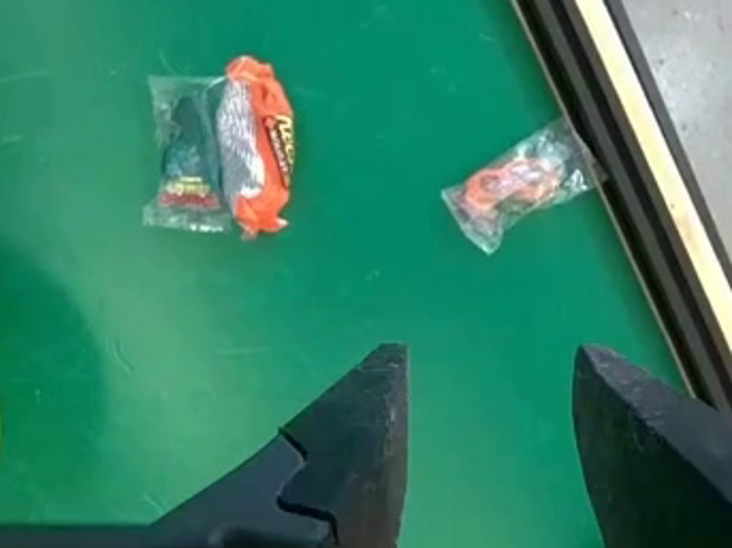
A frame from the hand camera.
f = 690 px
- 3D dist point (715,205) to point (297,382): 109 centimeters
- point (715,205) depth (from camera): 119 centimeters
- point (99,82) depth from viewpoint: 33 centimeters
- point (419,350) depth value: 34 centimeters
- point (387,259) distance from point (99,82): 15 centimeters
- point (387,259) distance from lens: 34 centimeters
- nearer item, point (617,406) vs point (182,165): point (617,406)
